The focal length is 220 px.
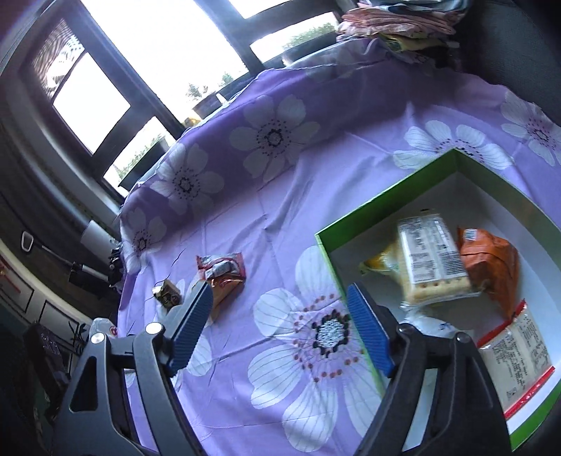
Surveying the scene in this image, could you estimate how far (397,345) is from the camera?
0.06 metres

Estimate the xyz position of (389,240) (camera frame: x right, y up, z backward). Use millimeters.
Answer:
(119, -13, -218)

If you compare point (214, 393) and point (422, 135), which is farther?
point (422, 135)

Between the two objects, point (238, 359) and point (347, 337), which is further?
point (238, 359)

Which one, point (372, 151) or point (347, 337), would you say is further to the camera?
point (372, 151)

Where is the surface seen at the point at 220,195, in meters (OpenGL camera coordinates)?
(-0.176, 0.094, -0.597)

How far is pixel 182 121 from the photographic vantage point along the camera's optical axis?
106.8 centimetres

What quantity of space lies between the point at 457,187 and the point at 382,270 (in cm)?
15.6

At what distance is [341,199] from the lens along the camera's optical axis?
32.7cm

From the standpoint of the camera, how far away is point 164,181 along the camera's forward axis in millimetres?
571

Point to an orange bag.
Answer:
(490,267)

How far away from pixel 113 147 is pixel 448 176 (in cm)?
152.6

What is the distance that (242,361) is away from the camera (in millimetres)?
240

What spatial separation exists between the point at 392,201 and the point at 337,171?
7.19 inches

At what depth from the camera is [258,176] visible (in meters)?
0.54

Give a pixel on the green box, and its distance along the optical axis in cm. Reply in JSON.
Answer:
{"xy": [382, 196], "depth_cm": 20.1}

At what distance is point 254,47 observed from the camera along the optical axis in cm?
86.4

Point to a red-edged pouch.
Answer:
(515,354)

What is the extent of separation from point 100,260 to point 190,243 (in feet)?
3.24

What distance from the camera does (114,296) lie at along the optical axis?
1.12 meters
